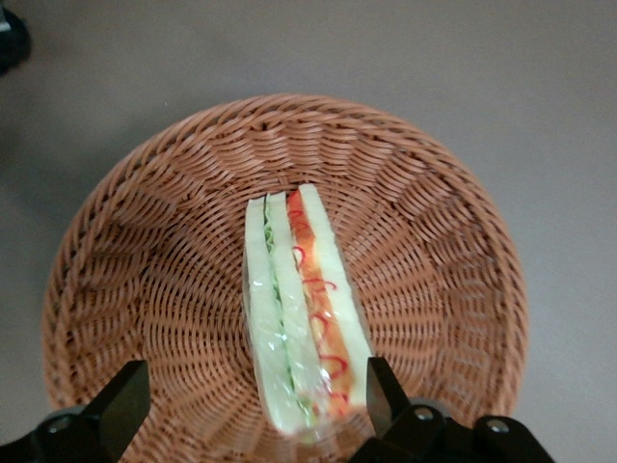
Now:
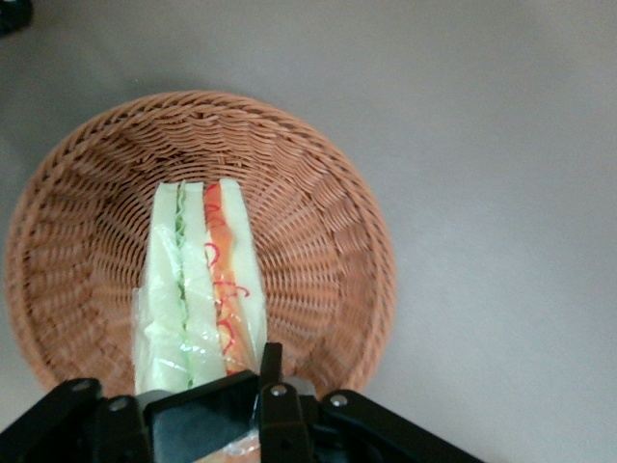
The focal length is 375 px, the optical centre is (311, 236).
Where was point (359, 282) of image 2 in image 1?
[472, 295]
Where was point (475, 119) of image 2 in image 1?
[559, 87]
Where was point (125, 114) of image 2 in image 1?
[173, 138]
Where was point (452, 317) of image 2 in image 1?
[570, 317]
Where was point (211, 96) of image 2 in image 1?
[277, 101]
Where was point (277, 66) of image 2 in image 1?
[328, 61]
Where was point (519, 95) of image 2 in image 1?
[603, 51]
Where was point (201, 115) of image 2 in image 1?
[264, 126]
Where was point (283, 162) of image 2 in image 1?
[362, 169]
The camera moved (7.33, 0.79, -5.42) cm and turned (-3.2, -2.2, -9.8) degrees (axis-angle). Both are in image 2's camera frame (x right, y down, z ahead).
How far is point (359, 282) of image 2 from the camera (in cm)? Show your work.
In image 1: (472, 295)
Lens distortion: small
With the camera's turn undone = (472, 295) rotated by (3.2, 2.2, 9.8) degrees = (477, 302)
Shift in x = 477 - 359 = 118 px
Pixels from centre = 477 - 311 = 166 px
Depth = (focal length · move right - pixels from centre · move ahead) / shift = (375 · 7.33 - 166 · (-5.42)) / 118 = (2748.75 - (-899.72)) / 118 = 3648.47 / 118 = 30.9 cm
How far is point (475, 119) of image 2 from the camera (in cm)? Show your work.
In image 1: (559, 87)
Lens distortion: small
With the camera's turn undone = (559, 87) rotated by (3.2, 2.2, 9.8) degrees = (611, 106)
Shift in x = 611 - 475 = 136 px
Pixels from centre = 611 - 311 = 300 px
Depth = (focal length · move right - pixels from centre · move ahead) / shift = (375 · 7.33 - 300 · (-5.42)) / 136 = (2748.75 - (-1626)) / 136 = 4374.75 / 136 = 32.2 cm
